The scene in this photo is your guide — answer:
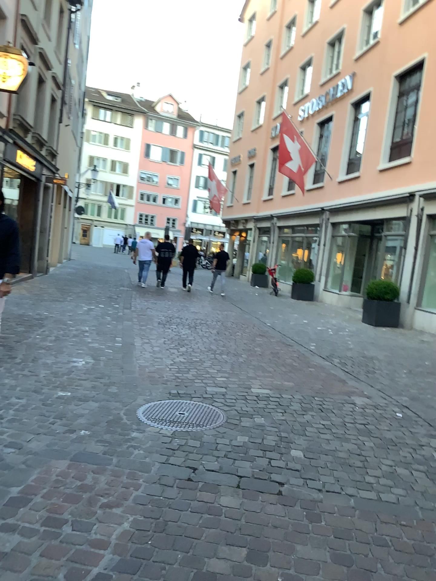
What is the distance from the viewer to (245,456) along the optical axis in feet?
10.5

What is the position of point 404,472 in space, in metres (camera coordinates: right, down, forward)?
(1.25, 1.26, 3.24)

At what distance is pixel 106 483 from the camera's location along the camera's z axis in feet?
8.70

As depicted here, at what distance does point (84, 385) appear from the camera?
428 centimetres

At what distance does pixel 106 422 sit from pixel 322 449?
5.18 feet

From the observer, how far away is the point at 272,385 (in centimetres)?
497

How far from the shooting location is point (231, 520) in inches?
94.7

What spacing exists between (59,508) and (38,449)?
74 cm

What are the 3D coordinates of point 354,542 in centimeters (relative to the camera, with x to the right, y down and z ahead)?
(66, 124, 233)

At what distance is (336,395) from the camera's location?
484cm

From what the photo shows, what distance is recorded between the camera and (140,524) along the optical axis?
2293 millimetres

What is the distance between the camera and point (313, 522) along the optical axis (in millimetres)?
2469

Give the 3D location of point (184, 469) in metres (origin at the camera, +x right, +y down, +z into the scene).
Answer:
(-0.20, 1.12, 2.92)

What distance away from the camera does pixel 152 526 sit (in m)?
2.28
